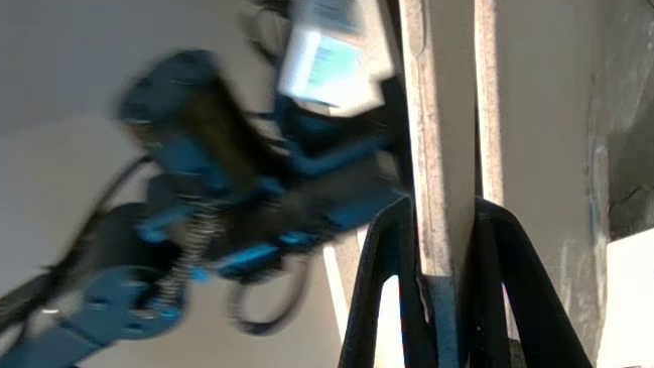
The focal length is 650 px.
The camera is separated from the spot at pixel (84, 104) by 79 centimeters.
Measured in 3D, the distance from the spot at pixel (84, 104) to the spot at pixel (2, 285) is 22 centimeters.
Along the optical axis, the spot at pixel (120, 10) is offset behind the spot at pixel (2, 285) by 15 centimeters.
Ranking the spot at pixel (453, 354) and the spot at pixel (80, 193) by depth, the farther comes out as the spot at pixel (80, 193).
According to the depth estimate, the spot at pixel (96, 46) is 82 centimeters from the camera.
